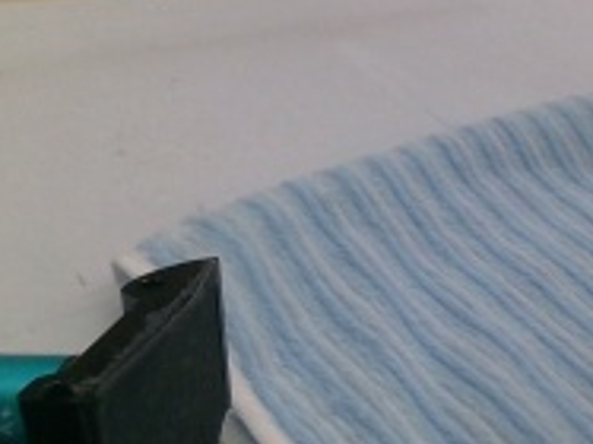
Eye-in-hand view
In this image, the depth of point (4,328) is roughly 0.21 meters.
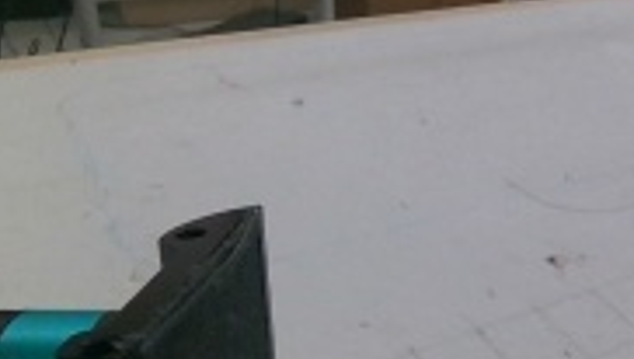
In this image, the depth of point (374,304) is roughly 0.22 meters.
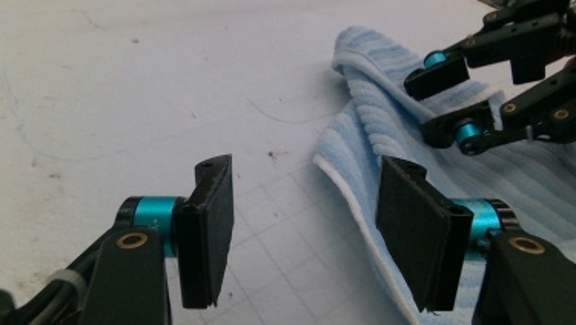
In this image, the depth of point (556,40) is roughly 0.20 meters.
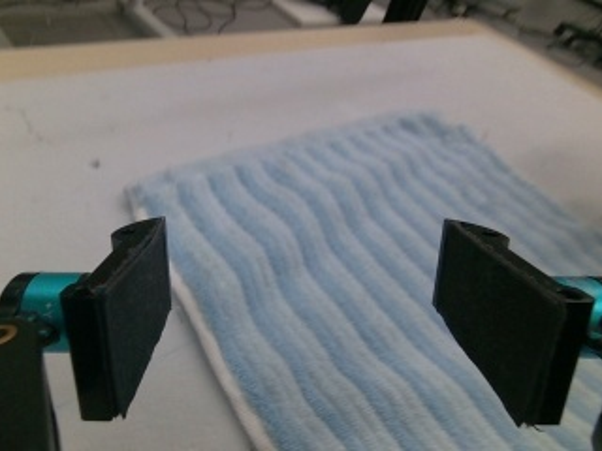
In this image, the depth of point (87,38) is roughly 1.53 meters.
